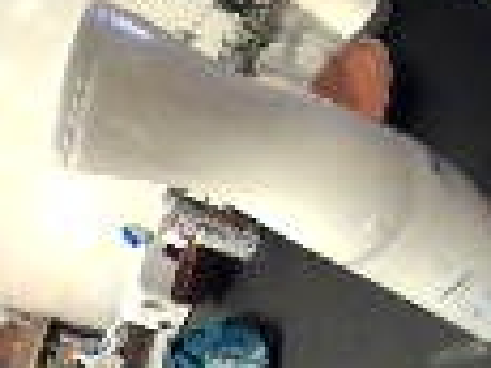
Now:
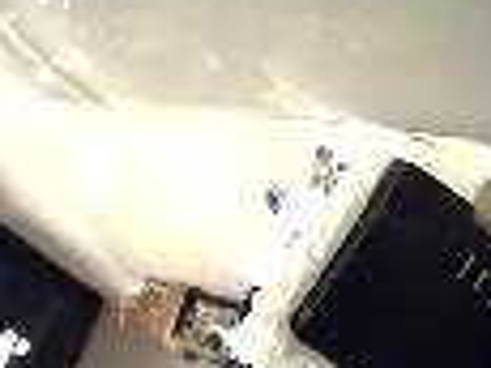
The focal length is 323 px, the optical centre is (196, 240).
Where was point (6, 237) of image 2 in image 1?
out of view
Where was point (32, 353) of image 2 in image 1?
out of view
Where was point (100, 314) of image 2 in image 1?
out of view
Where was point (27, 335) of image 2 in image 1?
out of view
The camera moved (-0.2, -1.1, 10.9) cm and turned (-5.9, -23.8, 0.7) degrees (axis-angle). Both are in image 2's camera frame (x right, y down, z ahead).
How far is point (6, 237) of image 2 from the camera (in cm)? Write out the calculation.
Match in image 1: out of view, so can't triangulate
Depth by eye ≈ 398.3 cm
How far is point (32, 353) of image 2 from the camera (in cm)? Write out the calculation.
Match in image 1: out of view, so can't triangulate
Depth by eye ≈ 476.1 cm
